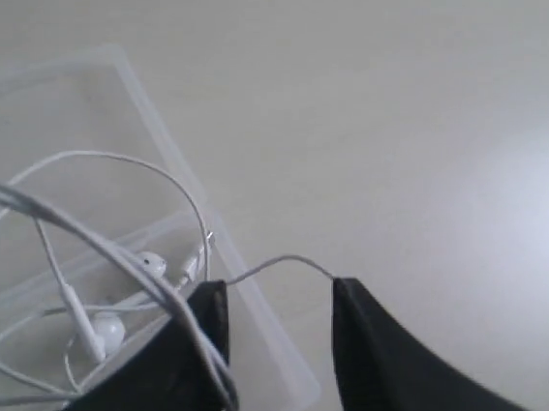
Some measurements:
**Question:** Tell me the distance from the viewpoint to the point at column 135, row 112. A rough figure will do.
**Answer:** It's about 24 centimeters away.

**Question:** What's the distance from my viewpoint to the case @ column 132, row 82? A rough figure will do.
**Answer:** I'd estimate 24 centimeters.

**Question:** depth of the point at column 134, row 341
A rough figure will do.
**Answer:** Somewhere near 18 centimeters.

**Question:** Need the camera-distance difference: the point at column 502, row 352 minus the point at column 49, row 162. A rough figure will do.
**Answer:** 5 centimeters.

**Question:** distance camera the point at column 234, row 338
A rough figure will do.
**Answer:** Depth: 21 centimeters.

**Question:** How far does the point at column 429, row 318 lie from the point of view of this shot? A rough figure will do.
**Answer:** Roughly 25 centimeters from the viewpoint.

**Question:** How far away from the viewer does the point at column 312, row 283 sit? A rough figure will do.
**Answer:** It's roughly 24 centimeters from the lens.

